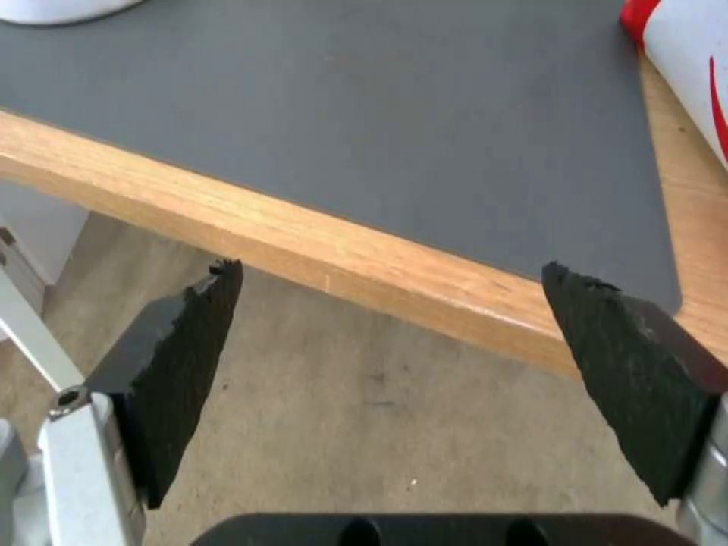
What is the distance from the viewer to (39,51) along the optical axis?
0.372m

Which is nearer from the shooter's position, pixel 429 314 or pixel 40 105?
pixel 429 314

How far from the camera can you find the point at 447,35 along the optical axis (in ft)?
1.220

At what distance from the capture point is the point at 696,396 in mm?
73

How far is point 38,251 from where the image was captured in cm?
107.0

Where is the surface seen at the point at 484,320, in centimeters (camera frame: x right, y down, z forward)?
(7.3, 2.1, 22.3)

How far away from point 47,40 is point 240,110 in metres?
0.246

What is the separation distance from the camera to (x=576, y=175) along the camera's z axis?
0.877 ft

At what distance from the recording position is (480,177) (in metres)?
0.269

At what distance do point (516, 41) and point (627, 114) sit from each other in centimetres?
11.7

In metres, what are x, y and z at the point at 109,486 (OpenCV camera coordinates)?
(-0.042, 0.026, 0.061)

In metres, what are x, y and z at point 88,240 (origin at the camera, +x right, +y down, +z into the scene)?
(-0.930, -0.089, 1.241)

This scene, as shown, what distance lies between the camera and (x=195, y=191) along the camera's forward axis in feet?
0.884

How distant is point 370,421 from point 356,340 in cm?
18.5

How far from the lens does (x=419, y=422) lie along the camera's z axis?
3.161ft

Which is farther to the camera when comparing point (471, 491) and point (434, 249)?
point (471, 491)

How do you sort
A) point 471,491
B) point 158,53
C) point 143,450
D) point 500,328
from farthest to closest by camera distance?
point 471,491 > point 158,53 > point 500,328 > point 143,450

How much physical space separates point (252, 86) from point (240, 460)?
79.8cm

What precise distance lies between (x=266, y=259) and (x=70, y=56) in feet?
0.966

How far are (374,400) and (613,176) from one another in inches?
31.65

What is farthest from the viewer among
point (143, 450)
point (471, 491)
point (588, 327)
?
point (471, 491)

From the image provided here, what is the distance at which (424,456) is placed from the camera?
924mm

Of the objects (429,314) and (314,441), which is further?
(314,441)
